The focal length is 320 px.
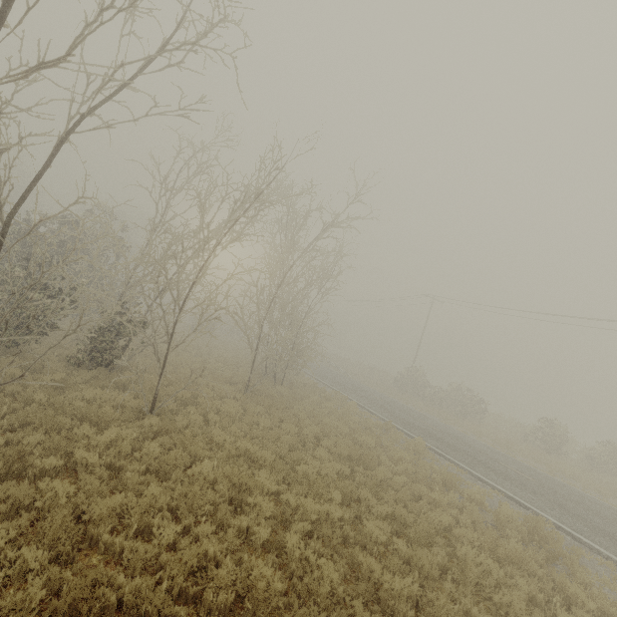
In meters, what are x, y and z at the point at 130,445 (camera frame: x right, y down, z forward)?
(-4.56, 3.52, 8.11)

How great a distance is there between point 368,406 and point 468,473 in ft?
28.7

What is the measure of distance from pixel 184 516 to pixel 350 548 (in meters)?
3.34

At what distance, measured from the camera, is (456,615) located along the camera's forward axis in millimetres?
5104

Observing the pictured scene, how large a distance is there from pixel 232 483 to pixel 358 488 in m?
4.11

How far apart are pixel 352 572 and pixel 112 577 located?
4257 mm

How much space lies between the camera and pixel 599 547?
32.4 feet

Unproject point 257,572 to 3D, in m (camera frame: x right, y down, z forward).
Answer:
(-0.78, 4.06, 4.84)

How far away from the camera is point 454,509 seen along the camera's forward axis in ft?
31.2

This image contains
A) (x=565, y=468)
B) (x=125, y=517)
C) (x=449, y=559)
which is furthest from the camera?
(x=565, y=468)

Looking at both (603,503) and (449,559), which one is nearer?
(449,559)

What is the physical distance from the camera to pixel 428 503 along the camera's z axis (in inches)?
397

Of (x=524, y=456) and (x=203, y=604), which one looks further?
(x=524, y=456)

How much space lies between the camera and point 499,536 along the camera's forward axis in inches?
329

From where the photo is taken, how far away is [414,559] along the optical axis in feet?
20.4

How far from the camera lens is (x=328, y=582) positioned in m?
5.04

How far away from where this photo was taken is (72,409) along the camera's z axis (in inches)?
341

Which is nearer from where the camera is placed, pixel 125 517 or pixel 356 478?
pixel 125 517

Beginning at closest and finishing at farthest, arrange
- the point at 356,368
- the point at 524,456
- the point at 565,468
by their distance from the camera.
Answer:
1. the point at 565,468
2. the point at 524,456
3. the point at 356,368

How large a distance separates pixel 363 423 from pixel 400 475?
6090mm

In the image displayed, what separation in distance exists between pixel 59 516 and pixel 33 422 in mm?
4083

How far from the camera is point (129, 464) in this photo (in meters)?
6.95

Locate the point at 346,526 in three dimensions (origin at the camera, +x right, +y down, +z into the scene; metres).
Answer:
(0.85, 4.96, 7.15)
